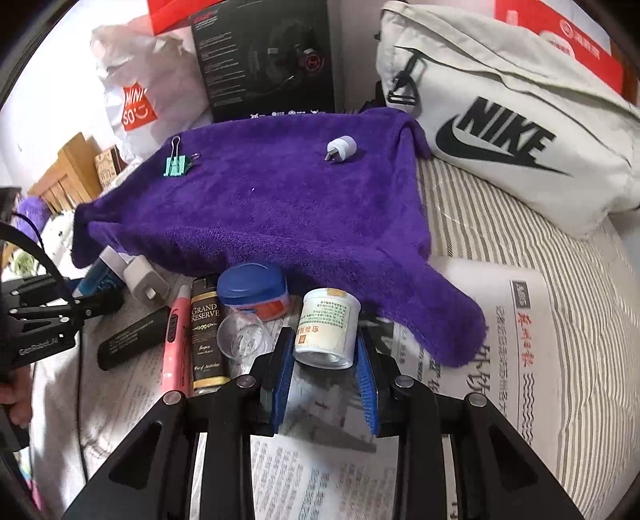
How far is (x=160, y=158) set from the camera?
260 mm

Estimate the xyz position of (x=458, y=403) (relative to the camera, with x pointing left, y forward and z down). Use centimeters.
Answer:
(-4.5, 6.6, 4.4)

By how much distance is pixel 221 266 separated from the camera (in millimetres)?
147

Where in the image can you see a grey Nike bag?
(520,132)

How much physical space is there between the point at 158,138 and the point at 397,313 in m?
0.437

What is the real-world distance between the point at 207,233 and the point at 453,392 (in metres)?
0.164

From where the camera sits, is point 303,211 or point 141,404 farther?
point 303,211

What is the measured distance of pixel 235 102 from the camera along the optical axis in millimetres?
300

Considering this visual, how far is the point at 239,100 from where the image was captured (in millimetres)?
296

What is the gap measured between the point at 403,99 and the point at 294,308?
22.5 cm

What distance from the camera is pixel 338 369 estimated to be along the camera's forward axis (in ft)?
0.384

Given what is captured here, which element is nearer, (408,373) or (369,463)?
(369,463)

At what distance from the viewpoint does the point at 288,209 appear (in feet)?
0.624

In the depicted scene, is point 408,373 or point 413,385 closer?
point 413,385

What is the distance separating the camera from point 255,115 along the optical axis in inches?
12.53

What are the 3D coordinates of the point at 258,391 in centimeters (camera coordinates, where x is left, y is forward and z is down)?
(2.2, 7.2, 3.9)

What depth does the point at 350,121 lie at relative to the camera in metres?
0.238

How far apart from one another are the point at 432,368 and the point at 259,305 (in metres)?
0.095

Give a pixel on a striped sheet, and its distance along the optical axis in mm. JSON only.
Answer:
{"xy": [496, 224], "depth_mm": 175}
